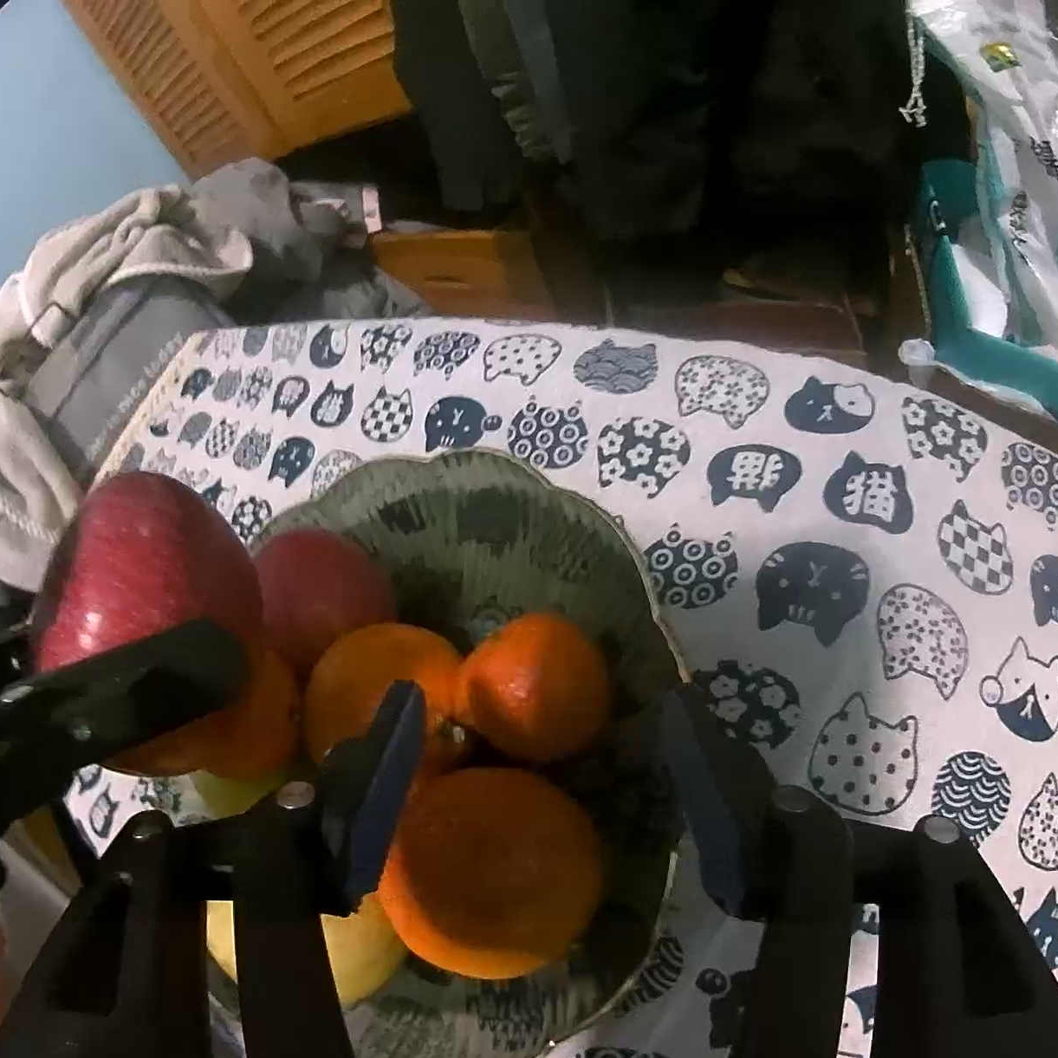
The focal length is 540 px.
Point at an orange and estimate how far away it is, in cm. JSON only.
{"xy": [534, 685], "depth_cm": 15.2}
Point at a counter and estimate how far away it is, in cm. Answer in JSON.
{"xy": [866, 521], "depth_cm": 16.4}
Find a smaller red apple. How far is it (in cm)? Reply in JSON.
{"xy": [326, 590], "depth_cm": 18.6}
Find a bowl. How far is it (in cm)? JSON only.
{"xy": [469, 495], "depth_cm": 25.2}
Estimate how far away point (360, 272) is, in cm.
73.7
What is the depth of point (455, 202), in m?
0.461
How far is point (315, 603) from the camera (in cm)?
18.3
